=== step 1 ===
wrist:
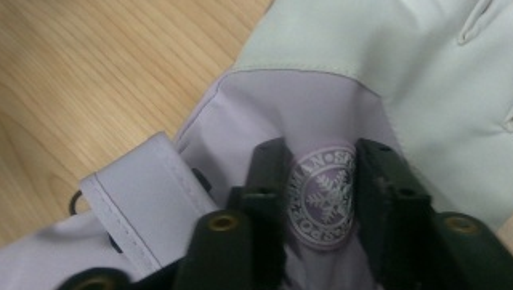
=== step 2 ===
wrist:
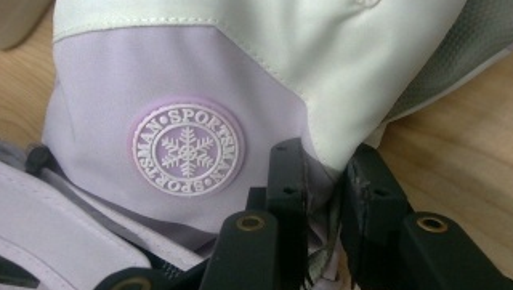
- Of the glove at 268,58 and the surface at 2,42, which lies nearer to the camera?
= glove at 268,58
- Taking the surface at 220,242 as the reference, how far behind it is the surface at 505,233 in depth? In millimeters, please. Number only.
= 48
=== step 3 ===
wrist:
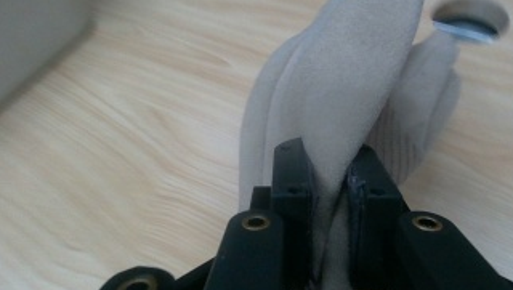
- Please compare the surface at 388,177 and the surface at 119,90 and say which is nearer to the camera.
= surface at 388,177
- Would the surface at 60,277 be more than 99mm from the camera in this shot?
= Yep.
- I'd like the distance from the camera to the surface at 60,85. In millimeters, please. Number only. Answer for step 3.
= 290
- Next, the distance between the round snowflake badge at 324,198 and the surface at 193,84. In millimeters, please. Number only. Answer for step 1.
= 116
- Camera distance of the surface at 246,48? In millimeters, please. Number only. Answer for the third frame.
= 267
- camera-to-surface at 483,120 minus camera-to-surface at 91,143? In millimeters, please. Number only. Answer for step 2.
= 32
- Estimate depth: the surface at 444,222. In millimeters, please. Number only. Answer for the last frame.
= 68
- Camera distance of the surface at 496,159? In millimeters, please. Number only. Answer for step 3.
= 176
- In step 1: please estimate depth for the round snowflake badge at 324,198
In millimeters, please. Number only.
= 94
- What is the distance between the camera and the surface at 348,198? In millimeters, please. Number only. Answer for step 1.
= 93
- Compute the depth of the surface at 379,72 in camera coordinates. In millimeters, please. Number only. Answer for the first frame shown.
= 105
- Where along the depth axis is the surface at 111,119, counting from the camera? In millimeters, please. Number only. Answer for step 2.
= 89
